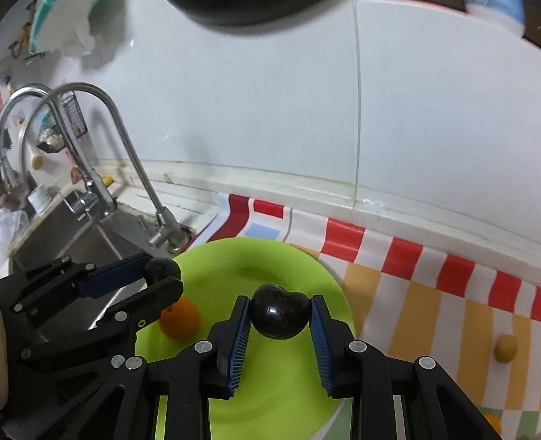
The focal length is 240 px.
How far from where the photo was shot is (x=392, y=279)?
20.9 centimetres

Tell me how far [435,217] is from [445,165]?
5.8cm

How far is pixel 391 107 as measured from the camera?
6.35 inches

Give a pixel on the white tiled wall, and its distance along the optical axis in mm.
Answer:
(353, 108), 181 mm

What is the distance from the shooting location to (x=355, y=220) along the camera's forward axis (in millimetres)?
238

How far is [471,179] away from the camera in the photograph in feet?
0.503

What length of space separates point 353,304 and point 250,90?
0.764ft

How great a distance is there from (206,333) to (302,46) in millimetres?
268

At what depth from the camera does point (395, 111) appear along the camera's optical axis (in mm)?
162

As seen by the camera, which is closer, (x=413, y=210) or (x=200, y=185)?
(x=413, y=210)

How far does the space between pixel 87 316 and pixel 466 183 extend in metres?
0.490

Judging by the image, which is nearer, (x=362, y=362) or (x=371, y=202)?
(x=362, y=362)

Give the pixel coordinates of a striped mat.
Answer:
(449, 281)

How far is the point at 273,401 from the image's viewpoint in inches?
5.43

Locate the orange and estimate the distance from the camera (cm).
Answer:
(179, 318), 17.6 cm

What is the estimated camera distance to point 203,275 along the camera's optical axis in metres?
0.238

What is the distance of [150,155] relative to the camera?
15.56 inches

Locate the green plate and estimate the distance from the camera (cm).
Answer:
(277, 407), 13.3 cm

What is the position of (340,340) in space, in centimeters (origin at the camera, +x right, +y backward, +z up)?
(2.5, -7.4, -4.3)

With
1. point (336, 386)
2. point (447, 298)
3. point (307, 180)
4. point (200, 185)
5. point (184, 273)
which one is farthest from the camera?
point (200, 185)

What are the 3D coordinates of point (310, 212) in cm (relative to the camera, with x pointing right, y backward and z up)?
(4.5, -26.3, 0.9)
